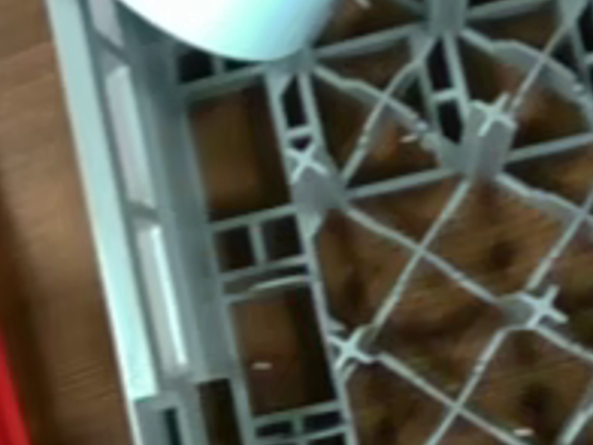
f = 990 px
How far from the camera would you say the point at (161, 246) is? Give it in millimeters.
300 mm.
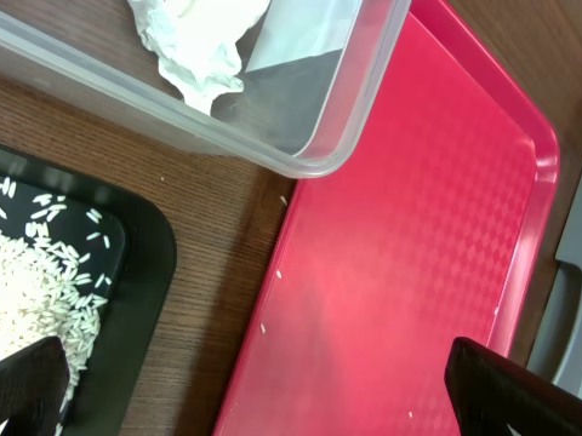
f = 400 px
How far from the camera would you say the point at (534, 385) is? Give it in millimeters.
72 mm.
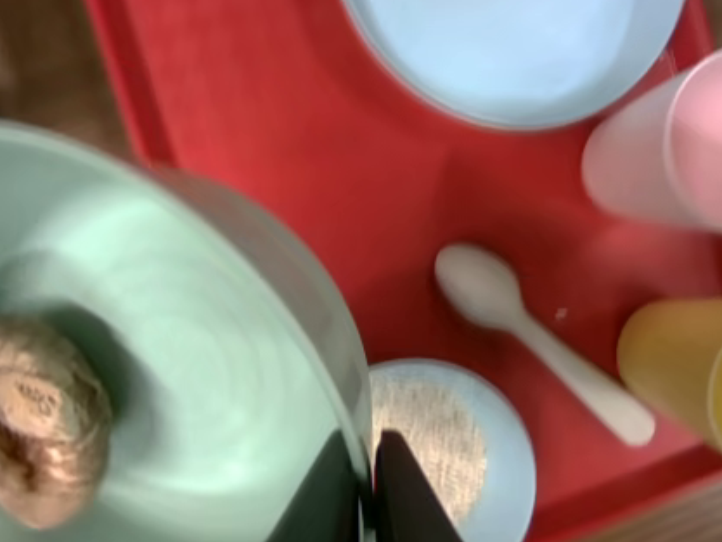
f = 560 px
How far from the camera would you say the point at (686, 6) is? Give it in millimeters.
288 mm.
